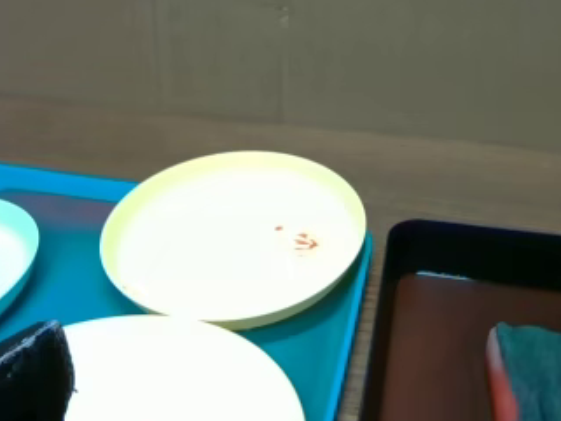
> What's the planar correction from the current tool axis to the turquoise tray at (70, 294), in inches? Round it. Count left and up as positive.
7, -7
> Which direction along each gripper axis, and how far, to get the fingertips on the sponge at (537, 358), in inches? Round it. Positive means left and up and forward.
-4, -6, 6
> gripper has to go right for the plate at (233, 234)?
No.
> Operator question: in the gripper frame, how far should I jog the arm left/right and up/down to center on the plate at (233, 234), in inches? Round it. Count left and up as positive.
3, -7
